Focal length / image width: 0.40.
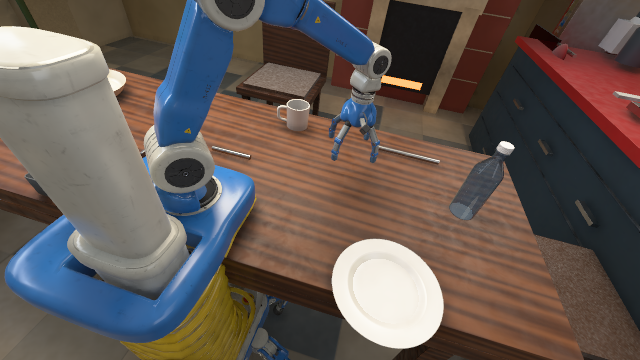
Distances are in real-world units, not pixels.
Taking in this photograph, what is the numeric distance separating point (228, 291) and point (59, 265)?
0.34 meters

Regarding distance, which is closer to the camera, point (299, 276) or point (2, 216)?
point (299, 276)

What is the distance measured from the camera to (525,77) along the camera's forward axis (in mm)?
1941

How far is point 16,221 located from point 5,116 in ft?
6.12

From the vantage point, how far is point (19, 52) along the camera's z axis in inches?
9.96

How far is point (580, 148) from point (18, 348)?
8.513ft

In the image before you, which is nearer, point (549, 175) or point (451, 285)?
point (451, 285)

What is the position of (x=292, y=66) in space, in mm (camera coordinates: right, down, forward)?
(-217, -895, 2143)

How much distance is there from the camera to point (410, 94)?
3.09 m

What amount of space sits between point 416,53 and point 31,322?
10.656 feet

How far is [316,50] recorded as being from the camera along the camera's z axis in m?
2.02

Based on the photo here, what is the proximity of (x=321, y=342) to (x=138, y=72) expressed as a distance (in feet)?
10.72

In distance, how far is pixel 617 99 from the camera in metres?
1.33

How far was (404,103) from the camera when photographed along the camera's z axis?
3111 millimetres

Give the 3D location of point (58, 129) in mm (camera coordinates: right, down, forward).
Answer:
(-266, -51, 276)

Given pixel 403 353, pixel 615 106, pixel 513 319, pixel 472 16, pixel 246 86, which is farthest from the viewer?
pixel 472 16

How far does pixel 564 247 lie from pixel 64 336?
209.0 cm

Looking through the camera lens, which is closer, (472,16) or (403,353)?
(403,353)

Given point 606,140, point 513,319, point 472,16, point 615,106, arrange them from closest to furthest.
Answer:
1. point 513,319
2. point 606,140
3. point 615,106
4. point 472,16

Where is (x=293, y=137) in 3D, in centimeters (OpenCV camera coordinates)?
(-9.6, -15.4, 98.6)

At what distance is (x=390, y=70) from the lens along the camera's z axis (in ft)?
9.34

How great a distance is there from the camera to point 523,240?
743 mm

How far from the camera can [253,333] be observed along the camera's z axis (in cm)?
97.5
